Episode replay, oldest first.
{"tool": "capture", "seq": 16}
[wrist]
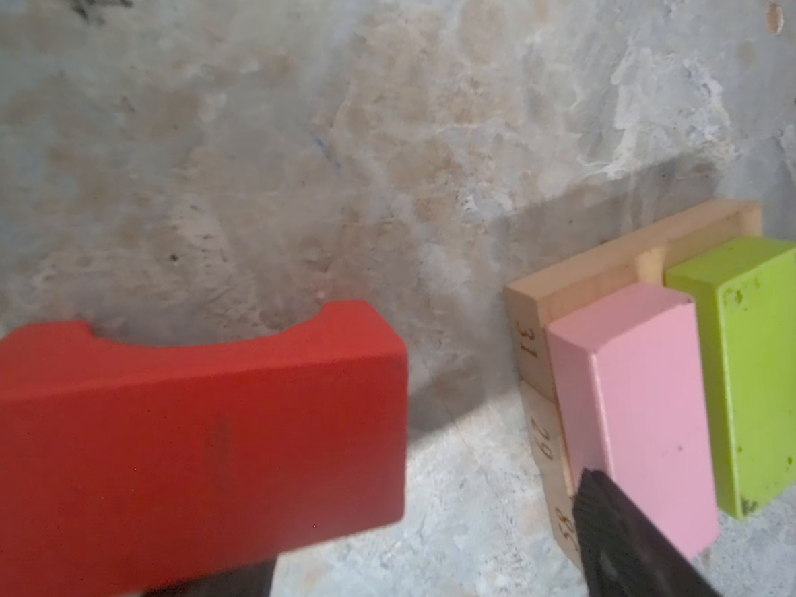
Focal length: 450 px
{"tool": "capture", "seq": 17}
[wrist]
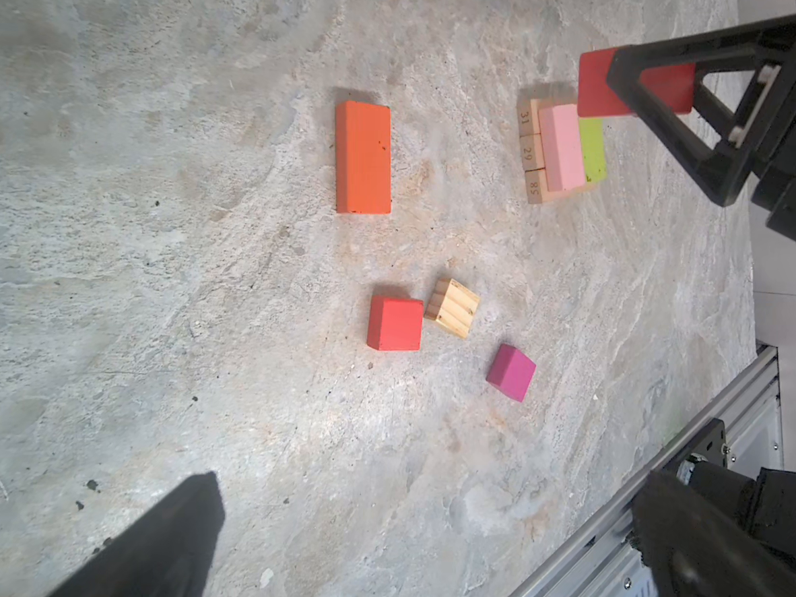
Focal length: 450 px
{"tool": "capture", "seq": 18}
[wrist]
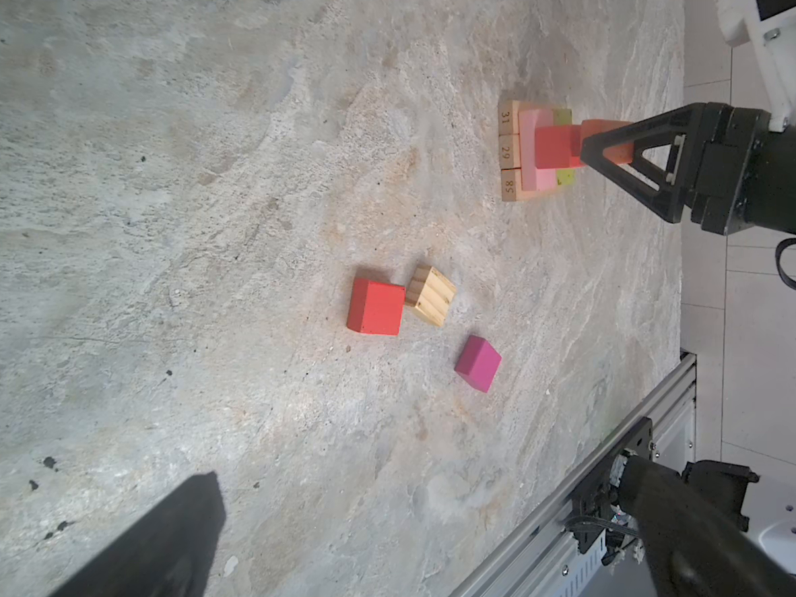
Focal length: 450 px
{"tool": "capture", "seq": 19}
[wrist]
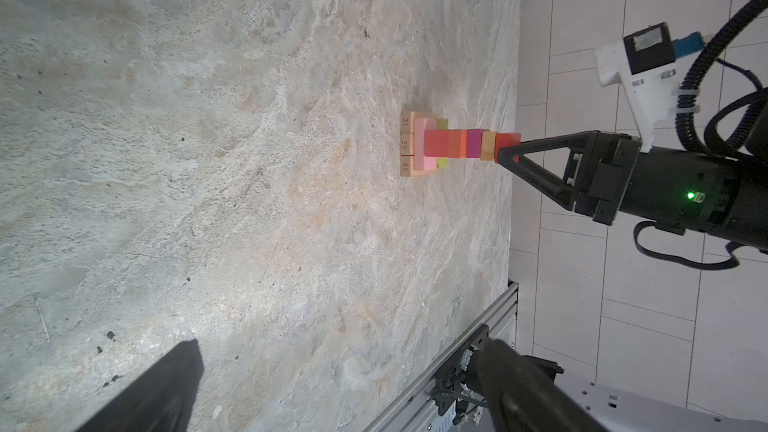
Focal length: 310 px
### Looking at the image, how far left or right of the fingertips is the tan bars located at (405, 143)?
Right by 8.6 centimeters

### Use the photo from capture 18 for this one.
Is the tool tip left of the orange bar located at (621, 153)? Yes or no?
Yes

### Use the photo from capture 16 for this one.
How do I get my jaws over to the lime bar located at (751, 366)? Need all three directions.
Right by 7.8 centimeters; up by 1.3 centimeters; forward by 2.1 centimeters

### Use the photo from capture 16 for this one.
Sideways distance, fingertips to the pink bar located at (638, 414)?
Right by 4.5 centimeters

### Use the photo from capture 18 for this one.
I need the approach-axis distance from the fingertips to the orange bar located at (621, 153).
26.9 centimeters

